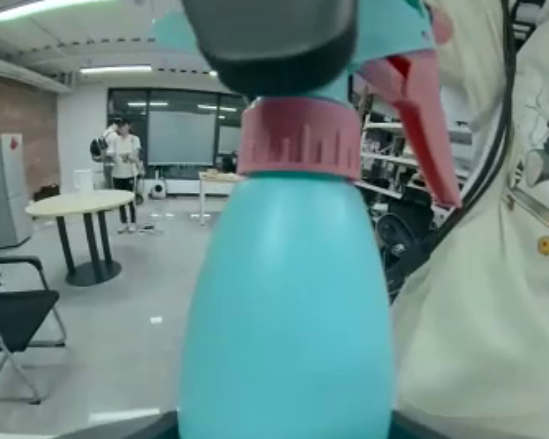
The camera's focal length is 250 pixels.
distance from camera to point (164, 146)? Spell it out.
five hundred ninety-eight centimetres
Point (205, 118) from point (63, 285), distance? Spell it out.
five hundred twenty-one centimetres
For this image, determine the depth of point (205, 118). Spell it out.
six hundred seventeen centimetres
Does point (63, 285) appear closer to the camera than point (195, 112) in this picture?
yes
Given point (210, 108) and point (174, 280), return the one farther from the camera.
point (210, 108)
Point (176, 81) is how far from the camera? Spell it out.
five hundred fifty-nine centimetres
Distance between point (176, 81) and point (174, 280) please
Spell it out.
five hundred twenty-four centimetres
